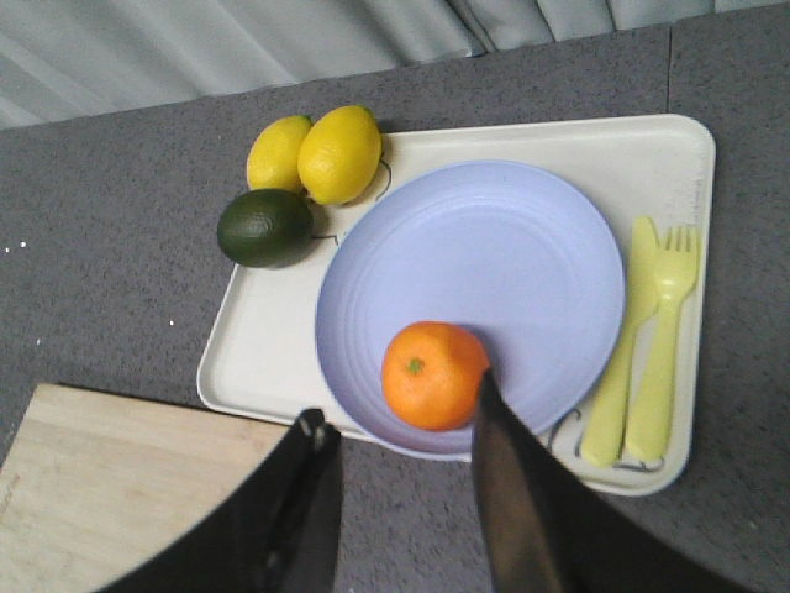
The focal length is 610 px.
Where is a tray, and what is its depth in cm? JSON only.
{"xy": [640, 166], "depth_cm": 43.3}
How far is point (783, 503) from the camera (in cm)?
32.6
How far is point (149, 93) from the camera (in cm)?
69.7
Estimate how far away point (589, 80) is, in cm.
48.4
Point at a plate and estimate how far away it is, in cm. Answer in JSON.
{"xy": [491, 247], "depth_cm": 45.8}
